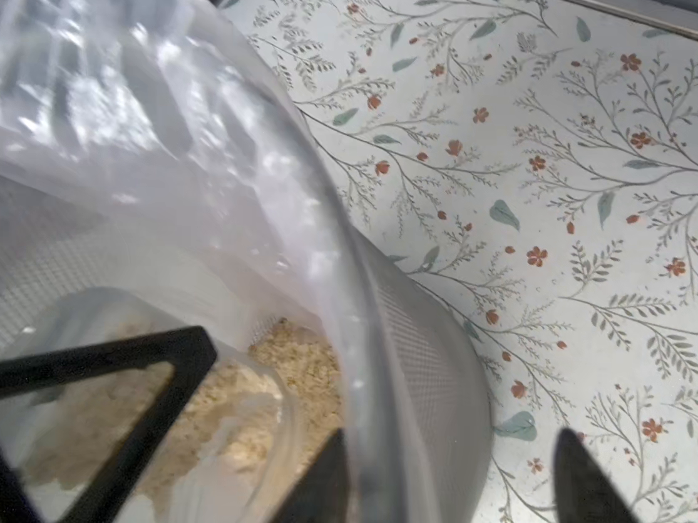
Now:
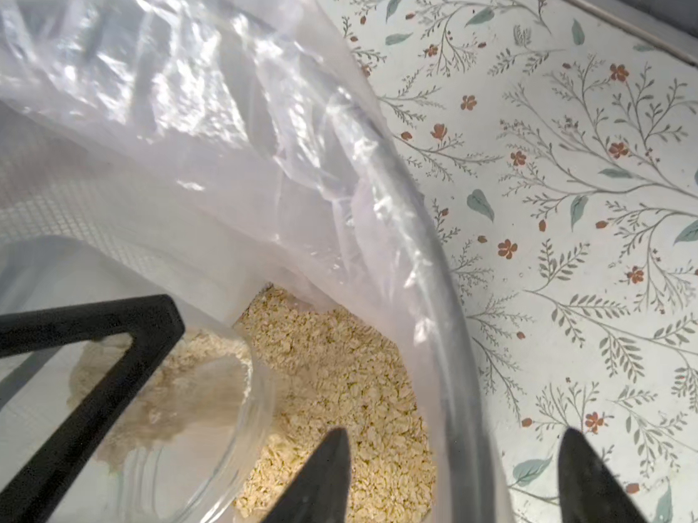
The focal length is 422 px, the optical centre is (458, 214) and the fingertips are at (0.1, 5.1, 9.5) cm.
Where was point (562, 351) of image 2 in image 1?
[608, 357]
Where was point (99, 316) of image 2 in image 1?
[142, 346]
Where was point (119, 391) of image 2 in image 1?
[165, 411]
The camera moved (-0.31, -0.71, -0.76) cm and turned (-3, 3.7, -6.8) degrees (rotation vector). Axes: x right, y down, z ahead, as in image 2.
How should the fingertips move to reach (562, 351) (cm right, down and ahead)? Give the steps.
In image 1: (608, 357)
Lens distortion: small
Without the rotation = (608, 357) rotated by (3, -3.7, 6.8) degrees = (560, 345)
Disparity in y = 345 − 351 = -6 px, too small to triangulate
Estimated depth ≈ 34.2 cm
Right of the camera ≈ 8.4 cm
Down from the camera ≈ 10.4 cm
From the fingertips = (right, down, depth) − fingertips = (8.4, 10.4, 34.2) − (0.1, 5.1, 9.5) = (8.3, 5.3, 24.7) cm
Would closing now pinch that exact spot? no
